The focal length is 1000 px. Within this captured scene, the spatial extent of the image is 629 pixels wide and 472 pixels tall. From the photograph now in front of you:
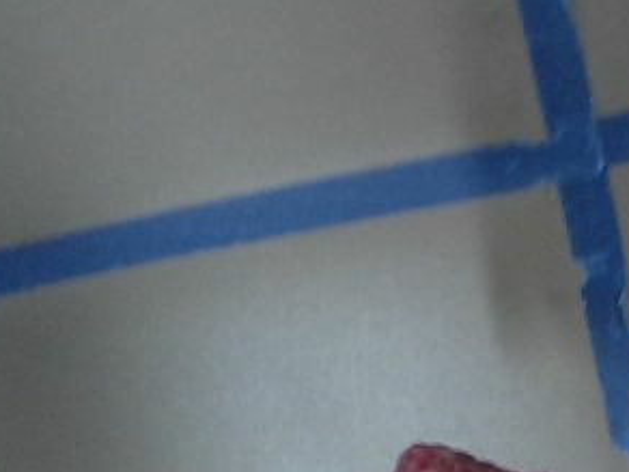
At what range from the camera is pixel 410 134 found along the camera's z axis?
0.626 ft

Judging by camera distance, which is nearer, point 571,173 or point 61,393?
point 571,173

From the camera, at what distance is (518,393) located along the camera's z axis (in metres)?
0.197

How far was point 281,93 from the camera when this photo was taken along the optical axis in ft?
0.641

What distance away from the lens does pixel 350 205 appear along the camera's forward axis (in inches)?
7.74

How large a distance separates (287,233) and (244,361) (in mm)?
29

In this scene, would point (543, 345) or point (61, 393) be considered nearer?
point (543, 345)

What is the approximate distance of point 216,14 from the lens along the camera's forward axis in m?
0.195

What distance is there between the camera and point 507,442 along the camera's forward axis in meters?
0.199

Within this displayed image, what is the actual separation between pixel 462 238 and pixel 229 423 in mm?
64

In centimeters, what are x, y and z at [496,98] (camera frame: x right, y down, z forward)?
(3.4, -2.6, 18.5)

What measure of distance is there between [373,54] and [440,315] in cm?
5.3

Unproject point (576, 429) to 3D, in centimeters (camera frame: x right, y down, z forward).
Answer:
(5.2, 3.9, 19.5)

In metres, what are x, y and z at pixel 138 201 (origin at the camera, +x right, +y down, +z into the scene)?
(-0.035, -0.007, 0.207)

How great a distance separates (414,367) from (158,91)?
7.5 cm

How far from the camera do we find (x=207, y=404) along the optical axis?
0.213 meters

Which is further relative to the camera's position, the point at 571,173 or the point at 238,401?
the point at 238,401

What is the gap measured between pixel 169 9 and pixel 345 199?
5.0cm

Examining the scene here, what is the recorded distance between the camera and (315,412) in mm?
208

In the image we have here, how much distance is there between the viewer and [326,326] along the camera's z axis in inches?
8.00

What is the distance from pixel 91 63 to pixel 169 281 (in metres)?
0.046
